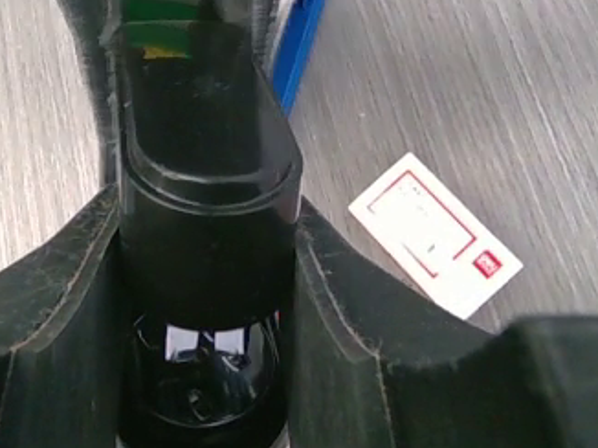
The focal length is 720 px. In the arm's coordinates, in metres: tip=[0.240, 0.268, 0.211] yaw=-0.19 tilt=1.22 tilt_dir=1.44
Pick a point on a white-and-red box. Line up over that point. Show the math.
White-and-red box: at (431, 235)
Going straight down, the gripper lands at: (203, 207)
Error right in the picture ≈ 0.071 m
Error up in the picture ≈ 0.026 m (as if seen from straight overhead; perspective puts the point's pixel below the landing spot)
Picture right, in the arm's axes = (cos(yaw), sin(yaw)) = (cos(-0.19), sin(-0.19)) = (0.982, -0.189)
Picture up, in the arm's axes = (-sin(yaw), cos(yaw)) = (0.189, 0.982)
Move = error right × picture right + error up × picture up = 0.071 × (0.982, -0.189) + 0.026 × (0.189, 0.982) = (0.075, 0.012) m
Target = tip + move = (0.240, 0.268) + (0.075, 0.012) = (0.315, 0.280) m
Distance to move = √(0.075² + 0.012²) = 0.076 m
Lined up to begin with (within 0.02 m)? 0.076 ≥ 0.02, so no
